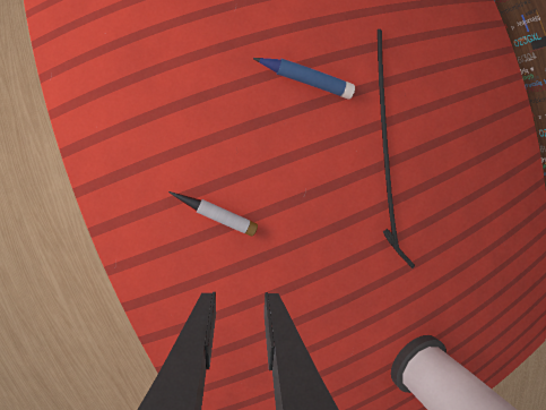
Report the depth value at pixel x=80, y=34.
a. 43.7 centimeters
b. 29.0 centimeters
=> b
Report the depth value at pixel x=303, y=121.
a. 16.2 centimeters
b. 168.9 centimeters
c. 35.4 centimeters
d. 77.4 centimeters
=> c
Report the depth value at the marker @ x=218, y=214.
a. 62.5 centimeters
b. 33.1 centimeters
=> b
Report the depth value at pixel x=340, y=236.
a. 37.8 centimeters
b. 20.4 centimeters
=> a
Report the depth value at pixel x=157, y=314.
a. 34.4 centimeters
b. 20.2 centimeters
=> a
